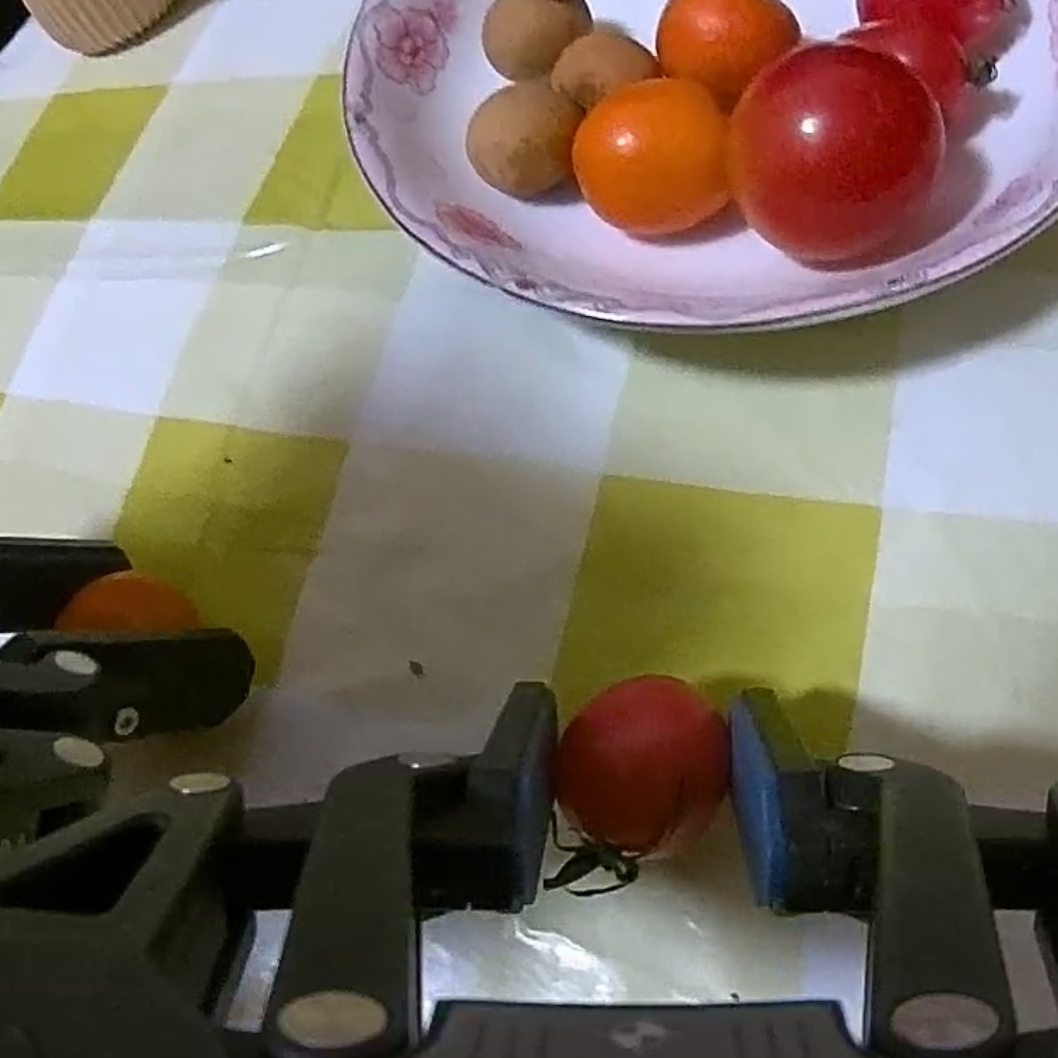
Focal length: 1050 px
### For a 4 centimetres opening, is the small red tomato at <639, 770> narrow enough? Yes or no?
Yes.

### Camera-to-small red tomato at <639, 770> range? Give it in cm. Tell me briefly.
Maybe 13.2 centimetres.

